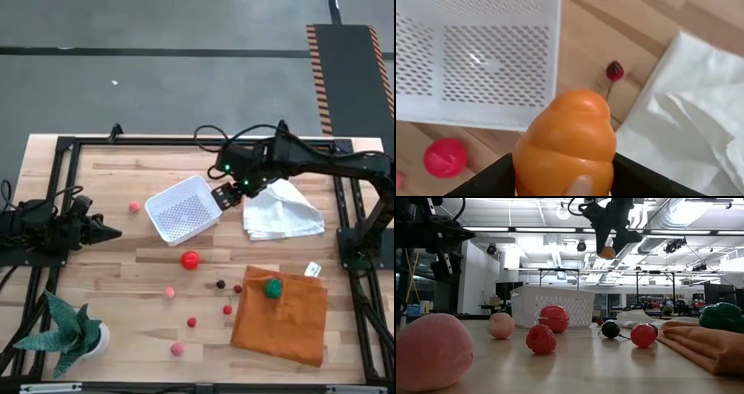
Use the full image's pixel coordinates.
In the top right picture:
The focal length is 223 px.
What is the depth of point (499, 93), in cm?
30.1
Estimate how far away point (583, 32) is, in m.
0.280
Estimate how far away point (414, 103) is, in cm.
27.7
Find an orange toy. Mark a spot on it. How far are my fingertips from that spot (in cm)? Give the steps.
Where the fingertips would meet: at (565, 161), depth: about 10.9 cm
Orange toy: at (565, 168), depth: about 8.1 cm
Ahead = object depth - fingertip depth = 8.1 - 10.9 = -2.8 cm
Right of the fingertips: about -0.3 cm
Down from the fingertips: about -0.2 cm
Total distance = sqrt(ahead^2 + right^2 + down^2) = sqrt((-2.8)^2 + (-0.3)^2 + (-0.2)^2) = 2.8 cm
